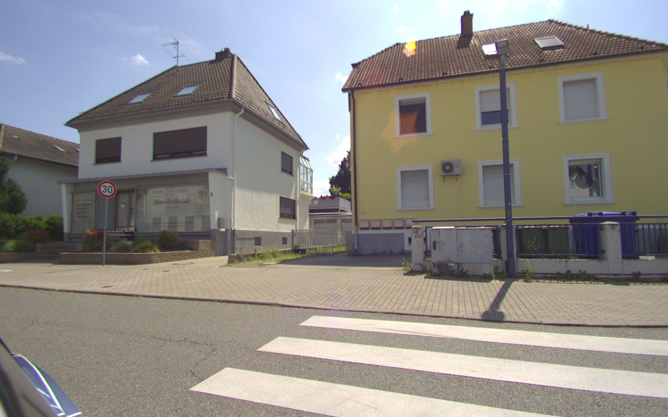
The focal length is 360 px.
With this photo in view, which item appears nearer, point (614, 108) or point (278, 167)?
point (614, 108)

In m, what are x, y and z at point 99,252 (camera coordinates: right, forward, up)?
(-8.97, 13.41, -1.65)

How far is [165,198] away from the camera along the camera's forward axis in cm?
1765

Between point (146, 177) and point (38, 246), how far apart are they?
204 inches

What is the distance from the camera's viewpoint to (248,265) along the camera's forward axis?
11.2 m

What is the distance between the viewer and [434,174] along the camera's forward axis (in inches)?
578

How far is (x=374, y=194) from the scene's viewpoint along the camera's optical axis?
50.1 feet

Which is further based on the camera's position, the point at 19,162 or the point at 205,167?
the point at 19,162

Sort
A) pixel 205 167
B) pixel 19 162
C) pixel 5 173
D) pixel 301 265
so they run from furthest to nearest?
pixel 19 162
pixel 5 173
pixel 205 167
pixel 301 265

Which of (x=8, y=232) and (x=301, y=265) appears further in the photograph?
(x=8, y=232)

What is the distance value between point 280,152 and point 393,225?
1095cm

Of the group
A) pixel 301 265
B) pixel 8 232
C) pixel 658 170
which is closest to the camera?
pixel 301 265

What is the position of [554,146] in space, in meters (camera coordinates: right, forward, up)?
(8.34, 13.63, 2.28)

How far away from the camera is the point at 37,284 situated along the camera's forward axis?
28.4 feet

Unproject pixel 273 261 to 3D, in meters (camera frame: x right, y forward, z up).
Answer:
(-2.25, 13.07, -1.89)

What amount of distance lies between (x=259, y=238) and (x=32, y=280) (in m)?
11.3

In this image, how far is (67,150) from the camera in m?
28.9

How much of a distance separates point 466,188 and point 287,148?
525 inches

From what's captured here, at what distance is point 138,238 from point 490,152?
666 inches

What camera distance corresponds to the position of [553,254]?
8671 millimetres

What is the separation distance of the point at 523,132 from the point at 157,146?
1754cm

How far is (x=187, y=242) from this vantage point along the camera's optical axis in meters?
15.3

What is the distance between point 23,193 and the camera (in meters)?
23.4
